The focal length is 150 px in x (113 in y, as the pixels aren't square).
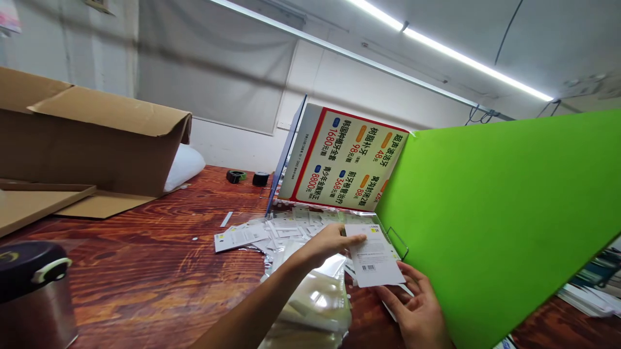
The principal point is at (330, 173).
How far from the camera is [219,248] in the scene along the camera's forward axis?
1.390ft

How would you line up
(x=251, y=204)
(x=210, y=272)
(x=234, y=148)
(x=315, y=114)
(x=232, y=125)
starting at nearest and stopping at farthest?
(x=210, y=272) → (x=315, y=114) → (x=251, y=204) → (x=232, y=125) → (x=234, y=148)

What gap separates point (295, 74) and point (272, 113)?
57.5 centimetres

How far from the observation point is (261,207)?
2.346ft

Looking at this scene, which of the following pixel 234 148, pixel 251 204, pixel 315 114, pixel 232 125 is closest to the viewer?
pixel 315 114

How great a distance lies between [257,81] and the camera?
1.571 meters

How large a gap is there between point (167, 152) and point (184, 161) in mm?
198

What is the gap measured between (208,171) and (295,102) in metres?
1.388

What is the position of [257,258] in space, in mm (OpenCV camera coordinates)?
(-202, 313, 425)

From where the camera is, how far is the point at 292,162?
725 millimetres

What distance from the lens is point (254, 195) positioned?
0.824m

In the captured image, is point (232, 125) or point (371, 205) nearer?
point (371, 205)

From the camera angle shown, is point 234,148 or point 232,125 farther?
point 234,148

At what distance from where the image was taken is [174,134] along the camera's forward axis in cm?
56.3

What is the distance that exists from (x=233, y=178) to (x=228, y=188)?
0.095 metres

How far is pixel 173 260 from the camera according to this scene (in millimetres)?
370

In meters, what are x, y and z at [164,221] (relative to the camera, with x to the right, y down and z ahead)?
(-0.535, 0.206, 0.496)

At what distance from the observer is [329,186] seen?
0.794 metres

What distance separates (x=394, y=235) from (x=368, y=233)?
370 mm

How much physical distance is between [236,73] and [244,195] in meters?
1.623

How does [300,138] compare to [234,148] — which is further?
[234,148]

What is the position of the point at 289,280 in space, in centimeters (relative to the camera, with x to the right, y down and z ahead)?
(-5.9, 20.9, 22.5)

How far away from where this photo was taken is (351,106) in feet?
6.604
